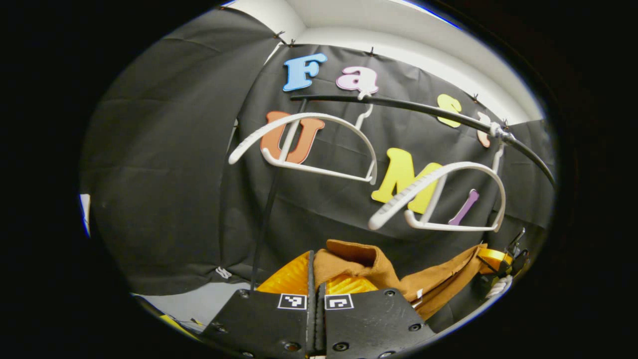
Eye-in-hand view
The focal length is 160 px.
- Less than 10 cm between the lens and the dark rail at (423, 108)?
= No.
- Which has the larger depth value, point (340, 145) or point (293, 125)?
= point (340, 145)
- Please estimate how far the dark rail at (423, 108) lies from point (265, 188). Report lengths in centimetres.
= 72.4
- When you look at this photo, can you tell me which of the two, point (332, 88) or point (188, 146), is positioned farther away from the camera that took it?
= point (332, 88)
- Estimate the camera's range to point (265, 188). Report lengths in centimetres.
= 75.0
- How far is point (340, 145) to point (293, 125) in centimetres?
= 56.4
